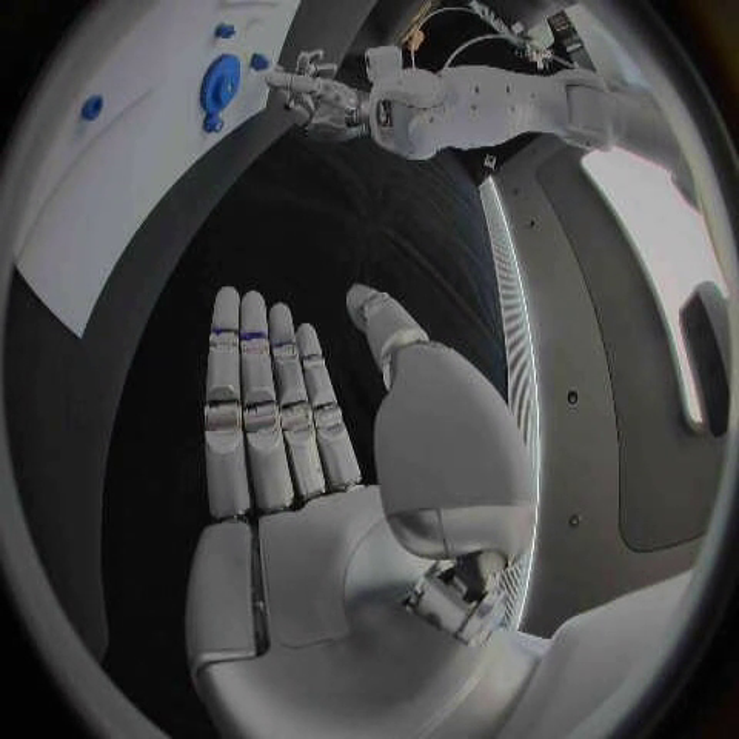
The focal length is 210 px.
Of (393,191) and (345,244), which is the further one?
(393,191)

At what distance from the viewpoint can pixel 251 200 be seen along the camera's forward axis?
2.036 ft

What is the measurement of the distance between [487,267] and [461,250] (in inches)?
15.41

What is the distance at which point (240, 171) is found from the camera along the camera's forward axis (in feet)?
0.965

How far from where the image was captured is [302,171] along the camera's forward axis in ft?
2.499

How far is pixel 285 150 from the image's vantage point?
739mm

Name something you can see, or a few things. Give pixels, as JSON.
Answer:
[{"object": "board", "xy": [110, 202]}]

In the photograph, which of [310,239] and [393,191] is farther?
[393,191]

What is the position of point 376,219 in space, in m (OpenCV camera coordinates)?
(0.063, -0.599, 0.924)

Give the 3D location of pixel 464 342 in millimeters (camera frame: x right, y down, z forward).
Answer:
(558, -124, 1069)

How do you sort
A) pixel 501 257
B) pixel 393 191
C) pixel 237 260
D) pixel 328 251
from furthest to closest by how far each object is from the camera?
pixel 501 257 → pixel 393 191 → pixel 328 251 → pixel 237 260

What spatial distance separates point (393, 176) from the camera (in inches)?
43.19

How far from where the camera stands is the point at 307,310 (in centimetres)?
66.7

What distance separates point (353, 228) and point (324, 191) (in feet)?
0.660

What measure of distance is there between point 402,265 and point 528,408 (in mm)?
1272

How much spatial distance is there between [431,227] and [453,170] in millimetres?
1282

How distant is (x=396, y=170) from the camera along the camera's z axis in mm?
1137

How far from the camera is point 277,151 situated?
71.6 centimetres
